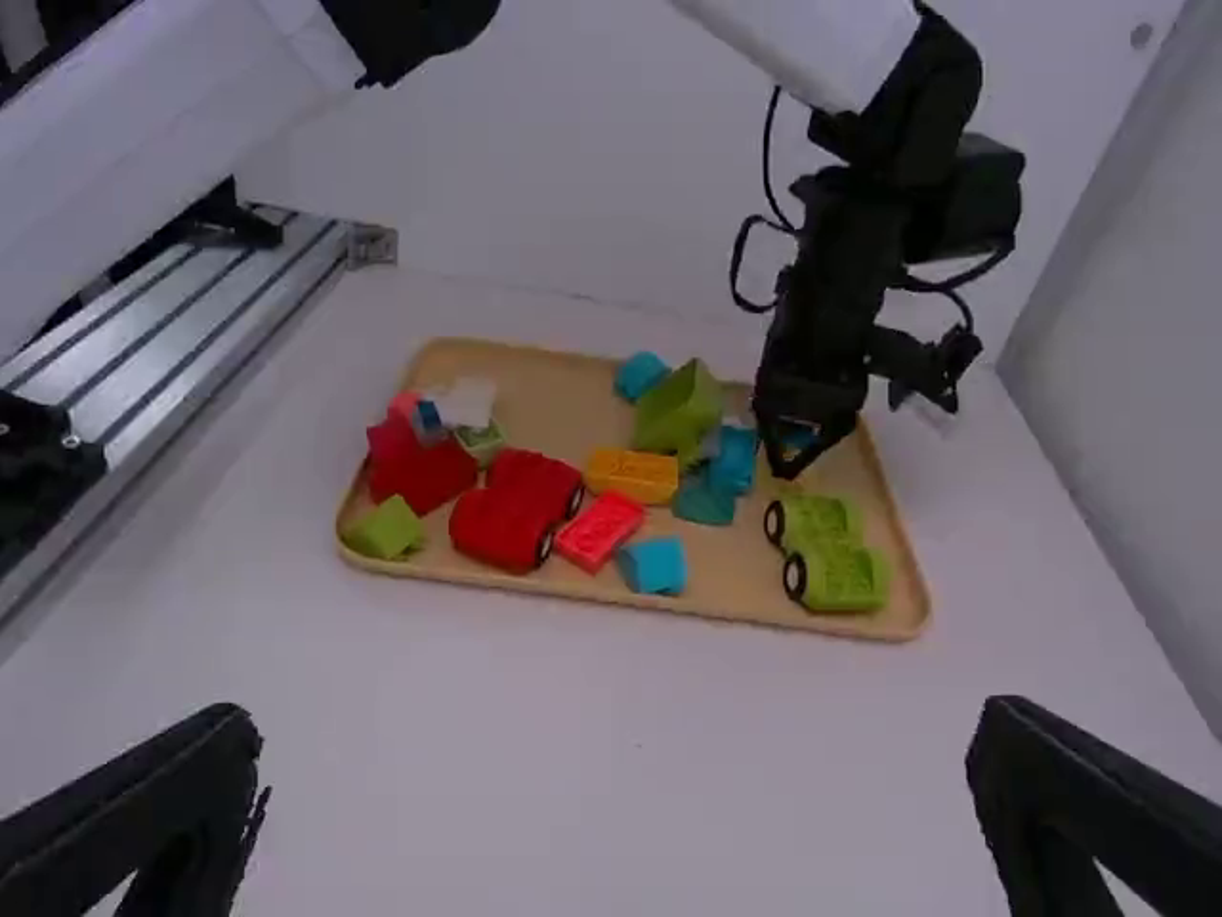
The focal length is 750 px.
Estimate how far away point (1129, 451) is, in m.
0.589
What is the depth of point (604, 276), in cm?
75.2
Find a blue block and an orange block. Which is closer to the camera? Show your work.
Blue block: pixel (655, 562), depth ≈ 45.2 cm
Orange block: pixel (631, 474), depth ≈ 51.2 cm
Compare the depths: 45.2 < 51.2
Closer to the camera: blue block
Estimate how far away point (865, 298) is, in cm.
43.9
